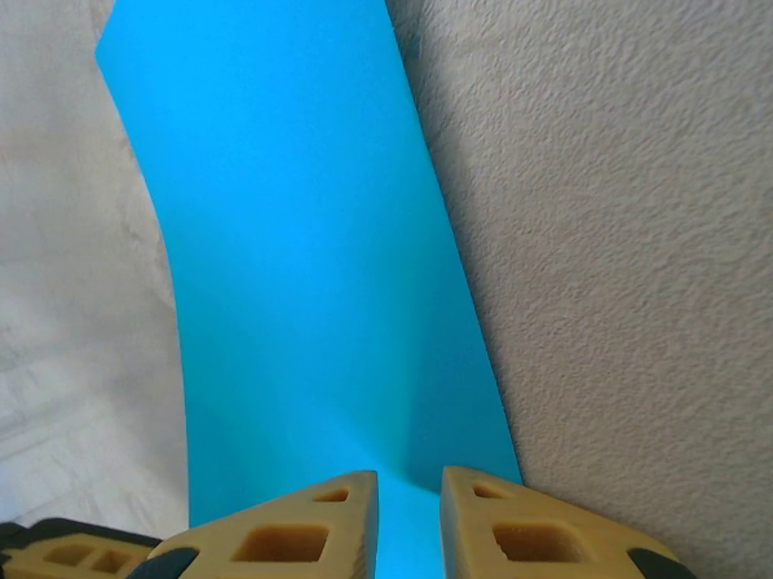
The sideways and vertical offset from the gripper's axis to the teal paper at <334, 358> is 2cm to the left and 2cm up.
